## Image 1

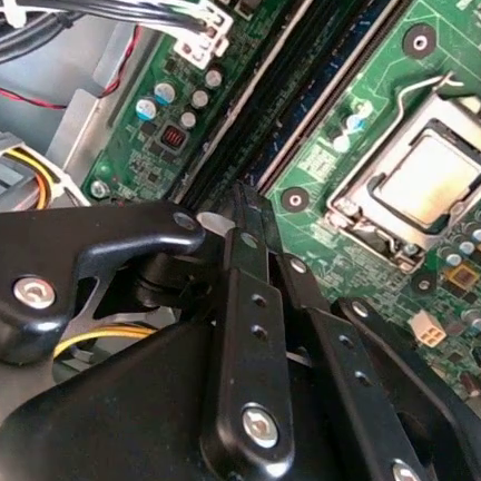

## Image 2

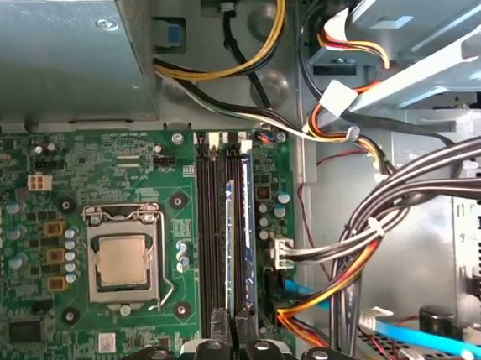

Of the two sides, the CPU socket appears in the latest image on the left.
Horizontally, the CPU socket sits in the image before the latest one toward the right.
